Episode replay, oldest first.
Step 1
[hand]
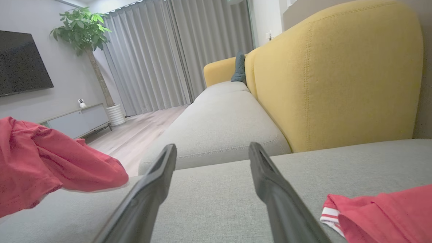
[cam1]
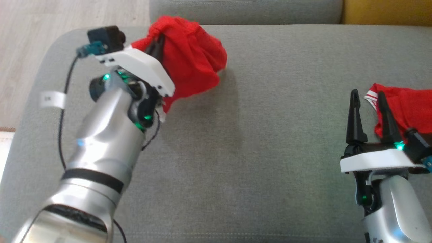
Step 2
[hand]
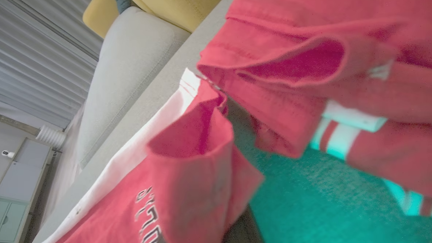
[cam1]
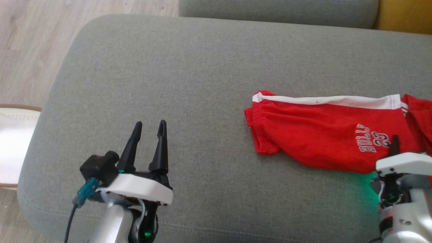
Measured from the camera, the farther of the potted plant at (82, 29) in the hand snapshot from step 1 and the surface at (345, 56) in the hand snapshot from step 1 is the potted plant at (82, 29) in the hand snapshot from step 1.
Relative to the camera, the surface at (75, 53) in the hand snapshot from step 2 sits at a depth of two hundred ninety-two centimetres.
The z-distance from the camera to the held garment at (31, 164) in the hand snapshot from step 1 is twenty centimetres.
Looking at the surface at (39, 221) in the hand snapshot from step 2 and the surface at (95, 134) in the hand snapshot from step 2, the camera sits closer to the surface at (95, 134) in the hand snapshot from step 2.
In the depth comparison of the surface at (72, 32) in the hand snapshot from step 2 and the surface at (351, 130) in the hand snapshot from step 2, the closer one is the surface at (351, 130) in the hand snapshot from step 2.
